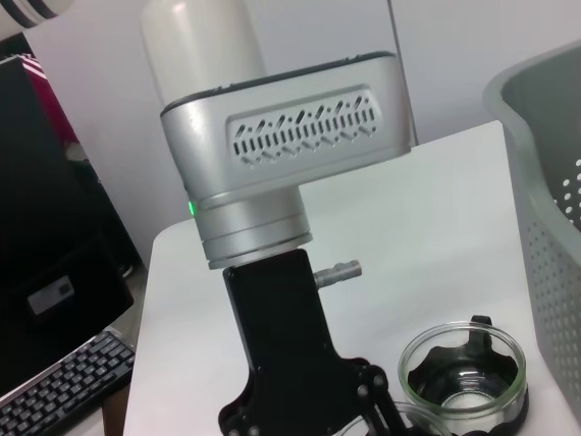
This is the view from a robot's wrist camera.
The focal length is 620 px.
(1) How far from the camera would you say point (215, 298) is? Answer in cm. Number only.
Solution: 59.9
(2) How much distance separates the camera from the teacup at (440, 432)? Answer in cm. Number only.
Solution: 34.7
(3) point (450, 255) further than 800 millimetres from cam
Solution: no
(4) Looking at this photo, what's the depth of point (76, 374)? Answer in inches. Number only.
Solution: 34.0
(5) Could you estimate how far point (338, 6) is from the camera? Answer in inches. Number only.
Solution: 26.6
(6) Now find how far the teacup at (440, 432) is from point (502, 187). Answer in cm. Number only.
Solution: 32.4
